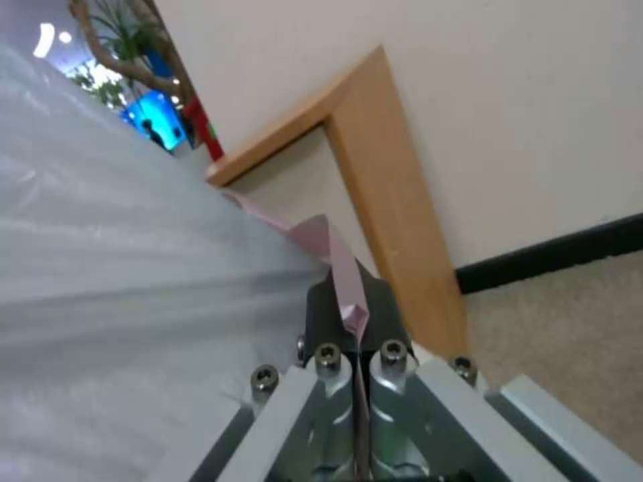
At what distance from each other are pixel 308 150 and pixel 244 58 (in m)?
0.447

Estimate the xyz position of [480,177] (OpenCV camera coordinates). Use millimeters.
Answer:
(315, -99, 650)

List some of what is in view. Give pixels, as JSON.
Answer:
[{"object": "pink band", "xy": [338, 265]}]

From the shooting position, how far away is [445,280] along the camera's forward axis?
62.0 centimetres

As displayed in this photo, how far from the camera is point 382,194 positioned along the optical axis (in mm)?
405

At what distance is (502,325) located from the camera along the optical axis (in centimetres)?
65.3

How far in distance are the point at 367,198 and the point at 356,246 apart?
44 mm

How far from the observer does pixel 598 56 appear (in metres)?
0.528

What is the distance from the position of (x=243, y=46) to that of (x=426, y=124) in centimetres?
39.9

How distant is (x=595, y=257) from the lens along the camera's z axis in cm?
64.5

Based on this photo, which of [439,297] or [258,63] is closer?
[439,297]

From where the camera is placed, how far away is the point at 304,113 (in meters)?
0.306

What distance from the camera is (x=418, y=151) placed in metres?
0.661

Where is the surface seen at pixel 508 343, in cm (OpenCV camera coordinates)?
(35.2, 14.1, 61.6)

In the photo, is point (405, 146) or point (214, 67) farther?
point (214, 67)

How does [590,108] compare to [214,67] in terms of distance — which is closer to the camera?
[590,108]

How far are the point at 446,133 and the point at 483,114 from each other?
6.9 centimetres

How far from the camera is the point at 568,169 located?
600 millimetres
